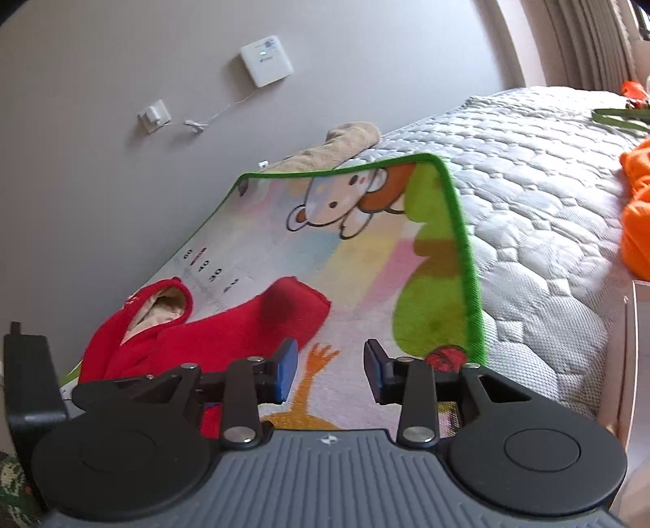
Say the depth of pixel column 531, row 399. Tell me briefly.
In this image, the depth of pixel column 531, row 399 is roughly 6.3cm.
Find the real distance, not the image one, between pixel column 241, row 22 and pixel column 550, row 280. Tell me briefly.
The distance of pixel column 241, row 22 from pixel column 550, row 280 is about 107.6cm.
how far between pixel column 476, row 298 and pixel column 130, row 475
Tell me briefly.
A string stretched from pixel column 476, row 298 to pixel column 130, row 475 would measure 21.0cm.
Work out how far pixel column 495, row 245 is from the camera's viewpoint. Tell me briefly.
The distance from the camera to pixel column 495, row 245 is 28.8cm.
